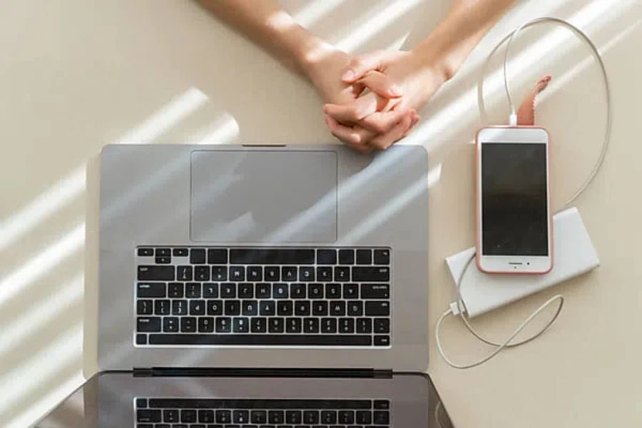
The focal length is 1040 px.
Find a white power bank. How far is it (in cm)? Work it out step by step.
Position in the image: (524, 285)
Endpoints: (461, 295), (590, 241)
Span in the image = √((590 − 461)² + (295 − 241)²) = 140 px
True span ≈ 15.1 cm
Distance from the camera = focal length × true span / span in the image = 1040 × 15.1 / 140 = 112.2 cm
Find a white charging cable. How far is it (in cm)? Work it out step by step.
Position in the image: (512, 122)
Endpoints: (483, 362), (563, 22)
Span in the image = √((563 − 483)² + (362 − 22)²) = 349 px
True span ≈ 38.0 cm
Distance from the camera = focal length × true span / span in the image = 1040 × 38.0 / 349 = 113.2 cm
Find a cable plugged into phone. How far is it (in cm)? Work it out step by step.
Position in the image: (563, 240)
Endpoints: (483, 362), (578, 28)
Span in the image = √((578 − 483)² + (362 − 28)²) = 347 px
True span ≈ 37.7 cm
Distance from the camera = focal length × true span / span in the image = 1040 × 37.7 / 347 = 113.0 cm
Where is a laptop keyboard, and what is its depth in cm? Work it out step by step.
Position in the image: (262, 296)
Endpoints: (136, 296), (389, 298)
Span in the image = √((389 − 136)² + (298 − 296)²) = 253 px
True span ≈ 27.4 cm
Distance from the camera = focal length × true span / span in the image = 1040 × 27.4 / 253 = 112.6 cm
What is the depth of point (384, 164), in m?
1.14
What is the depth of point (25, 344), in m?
1.14
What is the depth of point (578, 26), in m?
1.16
